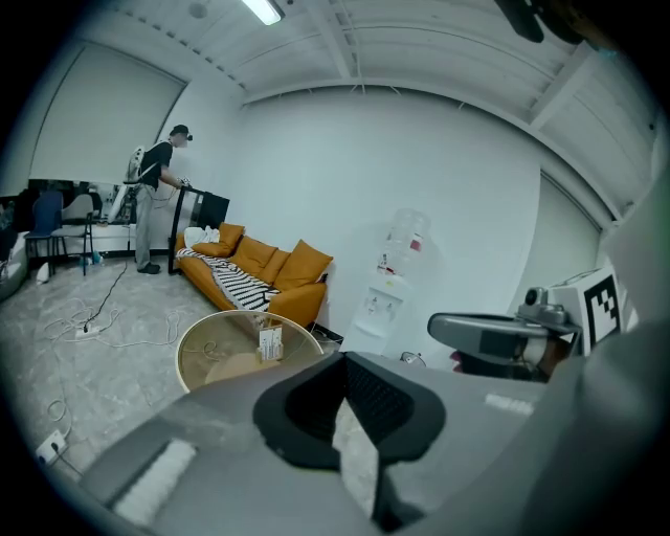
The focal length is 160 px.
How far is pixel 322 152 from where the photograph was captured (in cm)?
131.5

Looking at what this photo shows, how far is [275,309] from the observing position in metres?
0.837

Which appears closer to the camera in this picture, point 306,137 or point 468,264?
point 468,264

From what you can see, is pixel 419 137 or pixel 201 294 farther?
pixel 201 294

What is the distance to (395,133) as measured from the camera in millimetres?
1097

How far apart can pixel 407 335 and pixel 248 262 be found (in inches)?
61.66

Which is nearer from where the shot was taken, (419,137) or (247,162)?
(419,137)

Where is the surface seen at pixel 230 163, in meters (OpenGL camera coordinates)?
(-1.513, 1.502, -1.722)

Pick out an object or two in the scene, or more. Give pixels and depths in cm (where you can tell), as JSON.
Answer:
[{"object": "water dispenser", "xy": [389, 289]}, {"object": "orange sofa", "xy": [258, 269], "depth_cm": 134.2}, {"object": "person", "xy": [148, 202]}]

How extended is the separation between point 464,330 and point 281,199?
5.673ft

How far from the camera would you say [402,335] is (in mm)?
1225

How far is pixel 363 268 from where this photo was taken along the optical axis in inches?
50.76

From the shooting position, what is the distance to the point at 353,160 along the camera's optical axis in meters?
1.236

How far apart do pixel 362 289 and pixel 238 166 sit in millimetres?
2205

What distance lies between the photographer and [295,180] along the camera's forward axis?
1.422 metres

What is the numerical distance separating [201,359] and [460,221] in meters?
1.807

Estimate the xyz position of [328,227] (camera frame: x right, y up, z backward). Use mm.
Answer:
(-88, 373, -1355)

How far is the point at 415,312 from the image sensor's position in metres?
1.184
